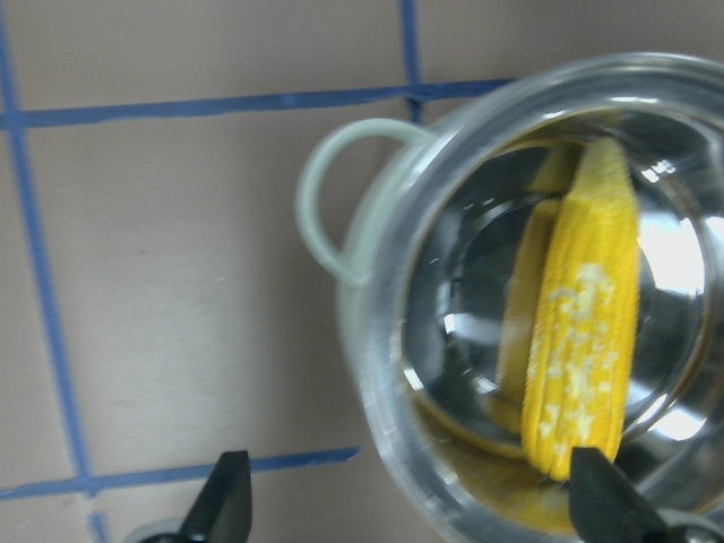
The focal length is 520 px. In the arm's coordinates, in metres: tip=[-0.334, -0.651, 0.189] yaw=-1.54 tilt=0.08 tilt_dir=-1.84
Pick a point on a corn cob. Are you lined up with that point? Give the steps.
Corn cob: pixel (584, 330)
Going straight down, the gripper lands at: (381, 385)
Offset right in the image ≈ 0.114 m
Offset up in the image ≈ 0.009 m
Image right, in the arm's axes = (cos(yaw), sin(yaw)) = (cos(-1.54), sin(-1.54)) = (0.031, -1.000)
Image up, in the arm's axes = (-sin(yaw), cos(yaw)) = (1.000, 0.031)
Move = offset right × image right + offset up × image up = 0.114 × (0.031, -1.000) + 0.009 × (1.000, 0.031) = (0.013, -0.114) m
Target = tip + move = (-0.334, -0.651) + (0.013, -0.114) = (-0.321, -0.765) m
Distance to move = √(0.013² + (-0.114)²) = 0.115 m
Lined up (within 0.02 m)? 0.115 ≥ 0.02, so no
